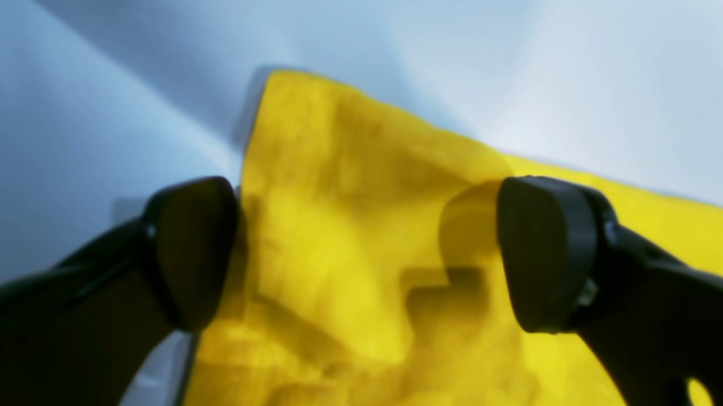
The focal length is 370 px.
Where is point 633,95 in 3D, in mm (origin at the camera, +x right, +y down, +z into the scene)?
(96, -38, 126)

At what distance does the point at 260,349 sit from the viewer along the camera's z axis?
0.387ft

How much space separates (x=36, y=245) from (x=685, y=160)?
8.83 inches

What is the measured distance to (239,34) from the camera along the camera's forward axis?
0.128 metres

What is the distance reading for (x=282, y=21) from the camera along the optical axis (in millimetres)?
128

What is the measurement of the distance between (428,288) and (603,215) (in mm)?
65

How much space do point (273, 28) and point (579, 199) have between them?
0.112 metres

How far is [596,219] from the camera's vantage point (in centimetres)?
6.5

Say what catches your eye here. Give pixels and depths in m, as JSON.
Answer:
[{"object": "shirt", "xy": [339, 183], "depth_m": 0.121}]

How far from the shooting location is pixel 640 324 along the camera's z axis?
0.060 m

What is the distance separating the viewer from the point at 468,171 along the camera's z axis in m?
0.119

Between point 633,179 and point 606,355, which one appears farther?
point 633,179

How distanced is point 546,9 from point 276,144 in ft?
0.349

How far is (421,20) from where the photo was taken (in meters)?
0.128

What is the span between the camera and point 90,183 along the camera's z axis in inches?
4.90

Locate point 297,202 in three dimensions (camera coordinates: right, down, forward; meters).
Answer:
(-0.021, 0.000, 0.119)

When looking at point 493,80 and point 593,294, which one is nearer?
point 593,294
